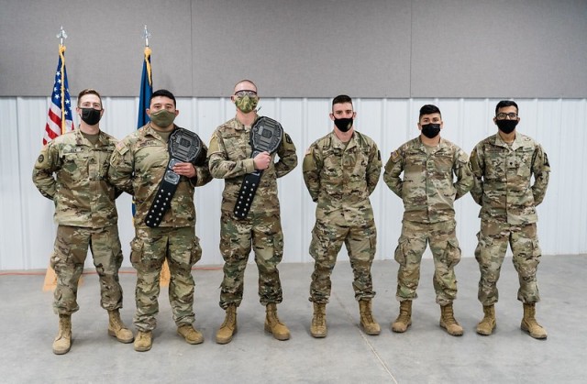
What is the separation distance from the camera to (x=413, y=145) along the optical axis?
3531 millimetres

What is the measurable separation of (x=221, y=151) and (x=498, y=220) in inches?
81.8

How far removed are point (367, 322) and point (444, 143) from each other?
1.46 meters

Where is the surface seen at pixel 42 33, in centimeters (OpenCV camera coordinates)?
(-273, -173, 510)

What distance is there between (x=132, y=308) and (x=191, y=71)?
270 centimetres

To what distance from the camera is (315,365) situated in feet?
9.81

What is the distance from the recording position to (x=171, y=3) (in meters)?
5.23

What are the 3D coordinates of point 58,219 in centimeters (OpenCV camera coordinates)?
(-162, 19, 323)

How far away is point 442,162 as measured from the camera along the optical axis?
135 inches

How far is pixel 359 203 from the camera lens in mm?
3404

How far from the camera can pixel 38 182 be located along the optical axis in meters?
3.27

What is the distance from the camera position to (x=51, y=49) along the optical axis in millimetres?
5121

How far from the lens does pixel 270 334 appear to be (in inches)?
138

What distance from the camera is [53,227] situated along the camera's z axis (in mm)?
5332

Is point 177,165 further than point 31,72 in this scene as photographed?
No

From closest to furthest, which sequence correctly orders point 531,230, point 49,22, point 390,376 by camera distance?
point 390,376
point 531,230
point 49,22

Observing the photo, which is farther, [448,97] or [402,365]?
[448,97]

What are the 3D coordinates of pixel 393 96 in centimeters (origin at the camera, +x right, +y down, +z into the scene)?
(121, -115, 563)

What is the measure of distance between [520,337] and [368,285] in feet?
3.81

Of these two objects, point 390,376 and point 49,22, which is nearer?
point 390,376

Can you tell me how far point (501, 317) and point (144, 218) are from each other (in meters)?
2.90

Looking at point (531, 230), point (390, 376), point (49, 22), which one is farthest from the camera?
point (49, 22)

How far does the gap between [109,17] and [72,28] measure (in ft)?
1.35
